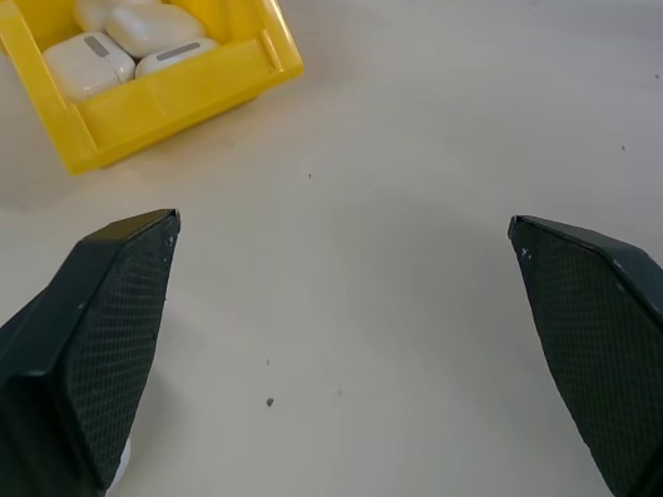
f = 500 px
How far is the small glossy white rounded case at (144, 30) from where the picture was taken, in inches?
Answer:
It's 11.0 in away.
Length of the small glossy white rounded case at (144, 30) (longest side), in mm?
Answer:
Roughly 55 mm at its longest.
